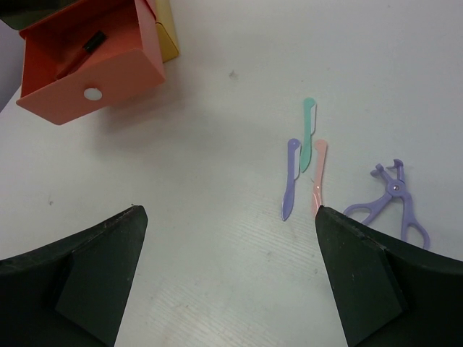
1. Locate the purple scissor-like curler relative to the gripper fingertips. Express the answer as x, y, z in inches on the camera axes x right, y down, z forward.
6.9, -0.1, 5.8
